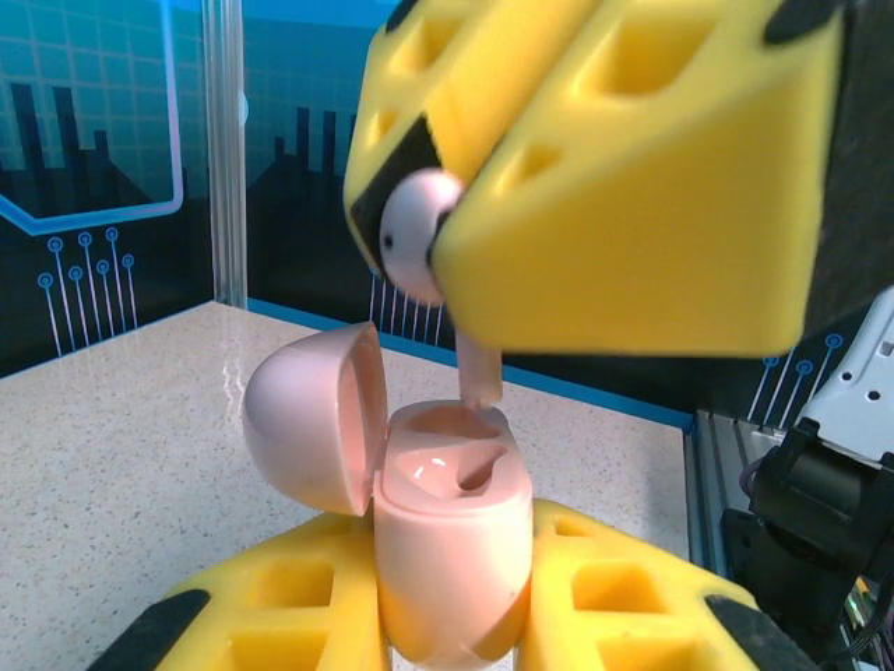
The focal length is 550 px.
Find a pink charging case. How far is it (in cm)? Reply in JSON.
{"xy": [451, 538], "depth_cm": 5.9}
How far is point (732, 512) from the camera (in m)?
0.500
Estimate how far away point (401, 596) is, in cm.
6.3
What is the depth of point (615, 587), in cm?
6.7
